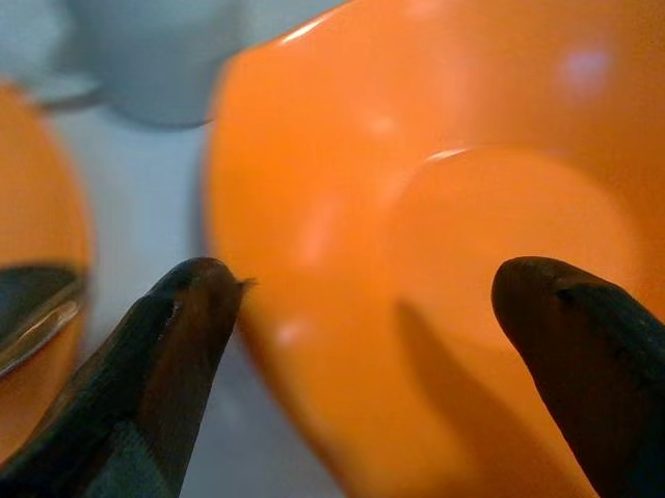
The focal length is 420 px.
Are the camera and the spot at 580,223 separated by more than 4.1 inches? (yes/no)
Yes.
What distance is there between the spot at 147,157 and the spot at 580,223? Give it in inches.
7.4 inches.
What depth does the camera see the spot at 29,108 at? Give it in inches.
7.1 inches.
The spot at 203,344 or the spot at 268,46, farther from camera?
The spot at 268,46.
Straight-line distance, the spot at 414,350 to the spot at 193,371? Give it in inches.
3.1 inches.
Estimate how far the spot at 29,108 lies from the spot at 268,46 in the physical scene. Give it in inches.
4.5 inches.
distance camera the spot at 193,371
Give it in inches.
3.0 inches.
